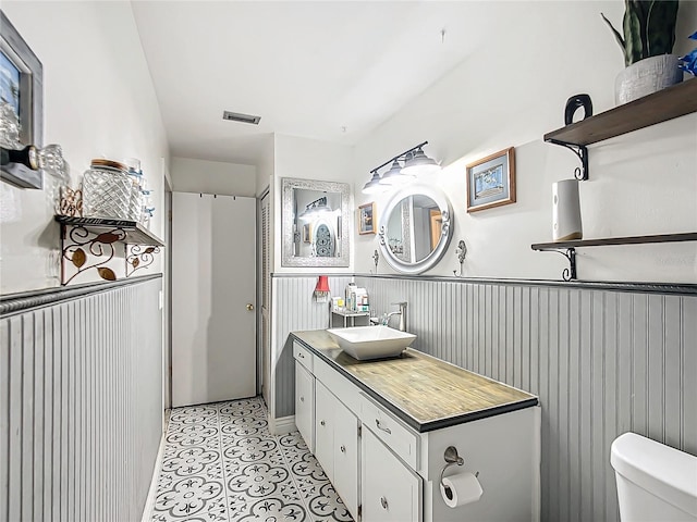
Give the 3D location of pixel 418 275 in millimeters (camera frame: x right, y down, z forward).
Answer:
(465, 97, 2363)

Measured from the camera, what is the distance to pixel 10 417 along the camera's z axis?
1.89ft

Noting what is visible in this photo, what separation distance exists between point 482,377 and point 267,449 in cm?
182

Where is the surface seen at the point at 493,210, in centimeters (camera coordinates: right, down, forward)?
(72, -25, 178)

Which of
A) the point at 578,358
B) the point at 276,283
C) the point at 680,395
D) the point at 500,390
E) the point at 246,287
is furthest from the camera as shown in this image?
the point at 246,287

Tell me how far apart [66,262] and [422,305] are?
6.14 ft

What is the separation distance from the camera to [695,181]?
1031 millimetres

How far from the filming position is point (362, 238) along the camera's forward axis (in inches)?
123

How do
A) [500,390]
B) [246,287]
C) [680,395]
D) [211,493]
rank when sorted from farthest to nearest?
[246,287] > [211,493] > [500,390] > [680,395]

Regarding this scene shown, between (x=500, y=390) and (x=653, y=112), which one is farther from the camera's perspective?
(x=500, y=390)

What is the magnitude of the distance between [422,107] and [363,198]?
3.14 feet

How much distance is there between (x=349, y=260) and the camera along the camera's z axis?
326 cm

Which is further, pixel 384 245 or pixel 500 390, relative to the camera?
pixel 384 245

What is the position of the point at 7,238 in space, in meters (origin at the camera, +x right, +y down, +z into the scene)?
(-0.58, -0.04, 0.60)

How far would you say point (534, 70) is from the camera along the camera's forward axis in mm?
1557

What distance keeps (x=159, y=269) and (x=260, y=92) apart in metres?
1.39

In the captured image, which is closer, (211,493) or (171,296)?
(211,493)

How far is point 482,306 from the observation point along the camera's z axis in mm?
1805

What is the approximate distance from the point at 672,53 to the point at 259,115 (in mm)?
2337

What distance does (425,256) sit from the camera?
7.51 feet

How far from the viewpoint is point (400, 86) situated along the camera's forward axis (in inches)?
88.4

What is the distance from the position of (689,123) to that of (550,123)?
50cm

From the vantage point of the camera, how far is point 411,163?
214cm
